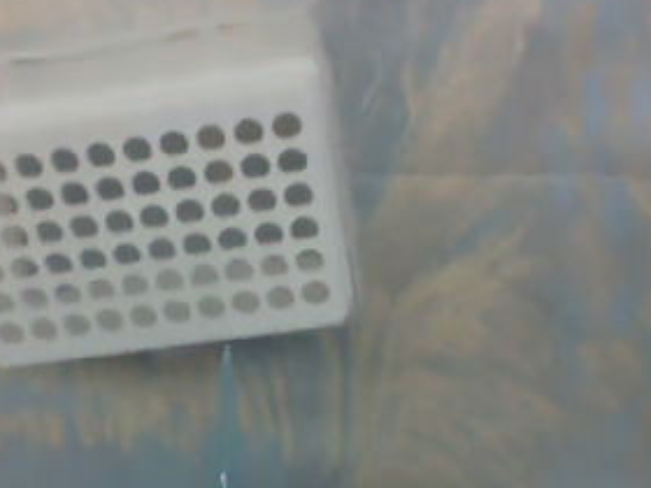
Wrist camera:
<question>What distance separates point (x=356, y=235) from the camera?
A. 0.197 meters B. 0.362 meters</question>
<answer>B.</answer>
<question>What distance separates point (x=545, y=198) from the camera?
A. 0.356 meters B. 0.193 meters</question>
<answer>A.</answer>
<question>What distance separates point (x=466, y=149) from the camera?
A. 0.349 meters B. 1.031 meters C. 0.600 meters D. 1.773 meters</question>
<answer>A.</answer>
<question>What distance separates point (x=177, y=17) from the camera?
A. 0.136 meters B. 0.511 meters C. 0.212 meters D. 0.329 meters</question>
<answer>D.</answer>
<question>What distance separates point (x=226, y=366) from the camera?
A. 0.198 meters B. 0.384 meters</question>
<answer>B.</answer>
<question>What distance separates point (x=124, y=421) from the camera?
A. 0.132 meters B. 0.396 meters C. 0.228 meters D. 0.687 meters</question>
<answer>B.</answer>
